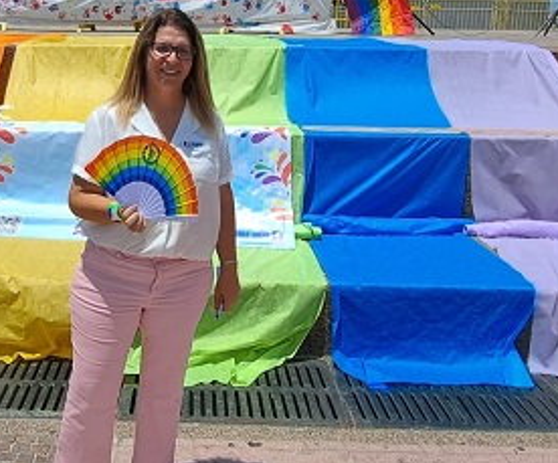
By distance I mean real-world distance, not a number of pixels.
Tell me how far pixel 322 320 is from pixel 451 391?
689mm

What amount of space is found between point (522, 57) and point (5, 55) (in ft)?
12.9

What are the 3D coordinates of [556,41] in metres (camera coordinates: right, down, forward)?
(2.87, -2.02, 8.21)

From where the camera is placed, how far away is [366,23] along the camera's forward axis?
871cm

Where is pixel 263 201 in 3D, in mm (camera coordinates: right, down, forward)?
(-104, -194, 4681)

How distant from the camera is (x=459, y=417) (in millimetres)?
3651

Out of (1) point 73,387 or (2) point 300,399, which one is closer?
(1) point 73,387

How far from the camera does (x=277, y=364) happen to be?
13.0 feet

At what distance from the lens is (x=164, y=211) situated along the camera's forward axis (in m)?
2.31

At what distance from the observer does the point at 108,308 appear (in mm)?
2398

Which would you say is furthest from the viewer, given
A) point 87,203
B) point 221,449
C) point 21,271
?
point 21,271

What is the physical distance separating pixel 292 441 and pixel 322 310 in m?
0.83

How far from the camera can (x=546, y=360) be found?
4163mm

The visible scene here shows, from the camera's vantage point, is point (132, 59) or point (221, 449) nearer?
point (132, 59)

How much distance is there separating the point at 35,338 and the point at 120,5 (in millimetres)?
6275

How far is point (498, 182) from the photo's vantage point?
4.96 m

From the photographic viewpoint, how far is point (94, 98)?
5191mm

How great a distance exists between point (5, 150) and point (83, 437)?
8.68ft

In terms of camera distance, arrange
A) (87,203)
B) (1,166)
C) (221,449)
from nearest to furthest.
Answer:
(87,203)
(221,449)
(1,166)

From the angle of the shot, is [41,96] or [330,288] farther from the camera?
[41,96]

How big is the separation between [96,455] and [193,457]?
0.65 metres

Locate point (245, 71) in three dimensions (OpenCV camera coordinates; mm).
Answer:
(-246, -1172, 5395)

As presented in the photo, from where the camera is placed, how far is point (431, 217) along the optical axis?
4.91 meters
